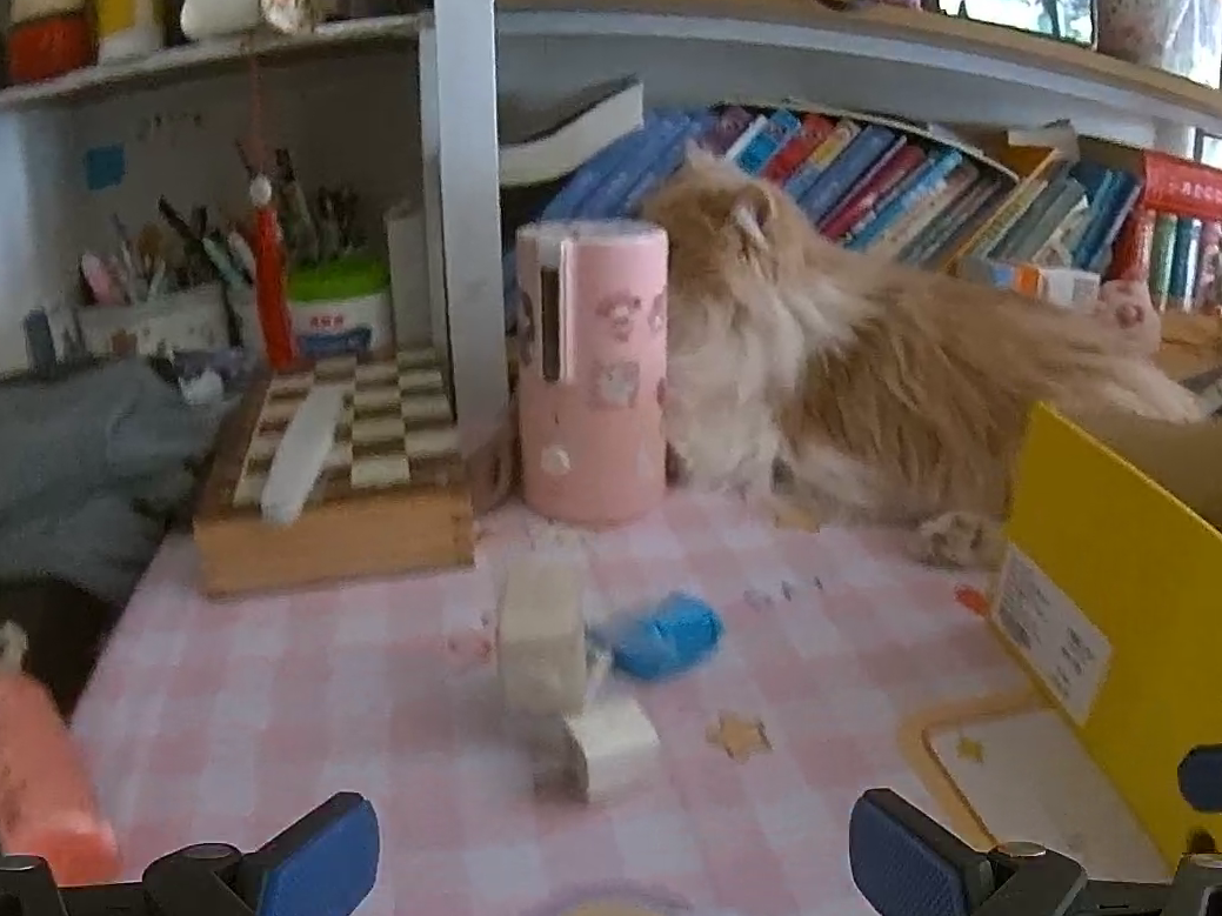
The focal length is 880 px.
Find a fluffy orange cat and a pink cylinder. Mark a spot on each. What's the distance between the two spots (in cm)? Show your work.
Fluffy orange cat: pixel (883, 380), depth: about 49.2 cm
Pink cylinder: pixel (596, 367), depth: about 44.6 cm
Gap across the image: about 16.8 cm
Depth gap = 49.2 - 44.6 = 4.6 cm
Total distance = sqrt(gap across the image^2 + depth gap^2) = sqrt(16.8^2 + 4.6^2) = 17.4 cm
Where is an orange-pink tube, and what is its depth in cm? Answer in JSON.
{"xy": [29, 768], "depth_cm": 25.7}
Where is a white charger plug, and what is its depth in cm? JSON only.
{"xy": [600, 753], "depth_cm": 29.8}
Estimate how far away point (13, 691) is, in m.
0.29
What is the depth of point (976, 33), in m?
0.55
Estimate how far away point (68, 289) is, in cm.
66.3
